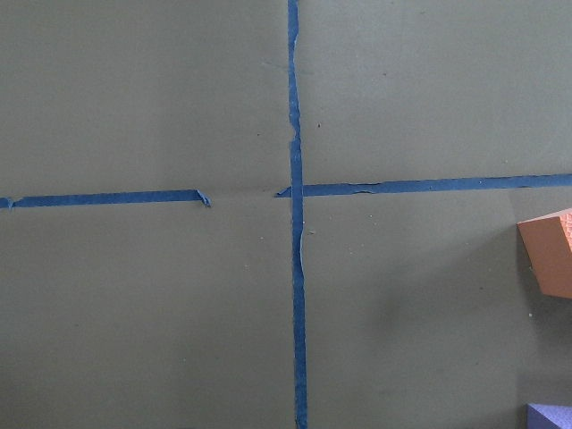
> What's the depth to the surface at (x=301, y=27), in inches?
14.8 inches
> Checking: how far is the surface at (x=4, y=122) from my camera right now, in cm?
39.4 centimeters
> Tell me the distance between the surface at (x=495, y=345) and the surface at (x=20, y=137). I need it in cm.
46.2 centimeters
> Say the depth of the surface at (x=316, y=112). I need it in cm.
36.7 centimeters
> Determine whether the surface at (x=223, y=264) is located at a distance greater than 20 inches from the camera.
no
